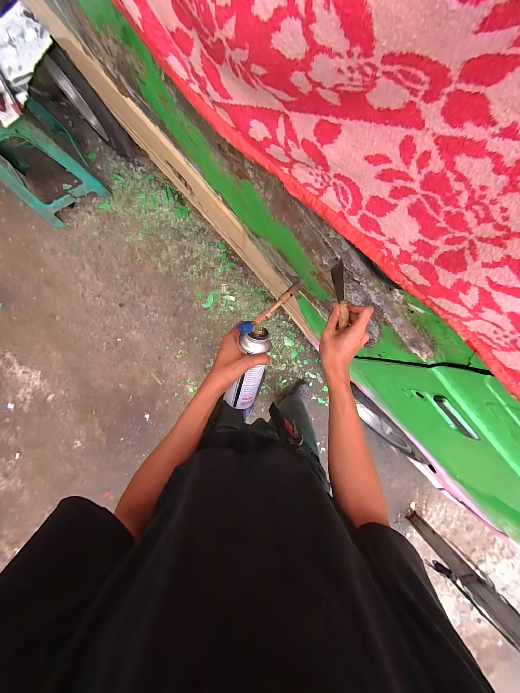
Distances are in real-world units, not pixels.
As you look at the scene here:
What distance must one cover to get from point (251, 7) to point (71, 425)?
1582mm

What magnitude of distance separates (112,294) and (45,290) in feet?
1.065

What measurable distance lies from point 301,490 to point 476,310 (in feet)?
1.039

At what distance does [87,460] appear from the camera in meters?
1.301

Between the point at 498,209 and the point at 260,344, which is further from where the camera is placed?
the point at 260,344

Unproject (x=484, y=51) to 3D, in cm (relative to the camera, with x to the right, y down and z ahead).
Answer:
(15.0, -19.7, 16.8)

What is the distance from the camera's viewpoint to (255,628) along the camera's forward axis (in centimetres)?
18.2

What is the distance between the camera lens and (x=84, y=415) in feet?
4.209

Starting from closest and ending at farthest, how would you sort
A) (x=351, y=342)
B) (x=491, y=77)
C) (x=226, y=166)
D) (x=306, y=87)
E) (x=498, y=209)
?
(x=491, y=77), (x=498, y=209), (x=306, y=87), (x=351, y=342), (x=226, y=166)

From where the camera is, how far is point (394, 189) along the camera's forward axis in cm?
29.3

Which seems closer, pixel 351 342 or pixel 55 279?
pixel 351 342

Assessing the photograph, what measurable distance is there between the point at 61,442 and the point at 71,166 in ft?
4.137

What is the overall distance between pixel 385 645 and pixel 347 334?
34.3 cm

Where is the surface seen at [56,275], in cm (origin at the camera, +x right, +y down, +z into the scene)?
(-101.2, -35.6, 124.9)

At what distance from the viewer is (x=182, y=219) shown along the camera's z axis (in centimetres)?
127.5

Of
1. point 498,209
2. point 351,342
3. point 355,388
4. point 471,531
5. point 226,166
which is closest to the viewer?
point 498,209

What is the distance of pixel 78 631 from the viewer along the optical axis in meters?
0.175

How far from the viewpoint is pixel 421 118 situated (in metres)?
0.231

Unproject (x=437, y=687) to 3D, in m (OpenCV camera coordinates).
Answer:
(0.126, 0.243, 0.178)

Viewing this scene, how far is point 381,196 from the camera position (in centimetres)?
31.1

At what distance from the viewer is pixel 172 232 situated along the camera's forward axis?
1272 mm

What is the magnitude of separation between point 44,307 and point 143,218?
2.170ft
